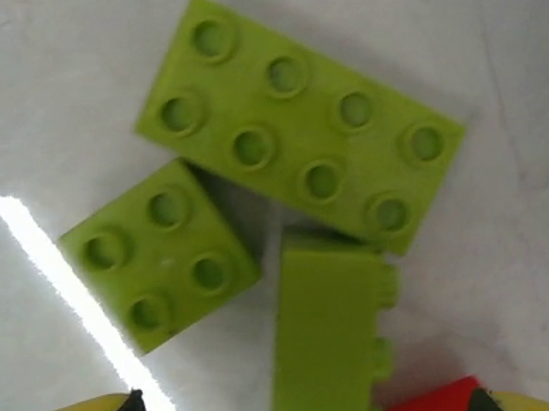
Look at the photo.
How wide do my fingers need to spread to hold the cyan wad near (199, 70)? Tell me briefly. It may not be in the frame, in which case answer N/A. N/A
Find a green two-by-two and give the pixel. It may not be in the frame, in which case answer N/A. (163, 250)
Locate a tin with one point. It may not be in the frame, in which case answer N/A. N/A
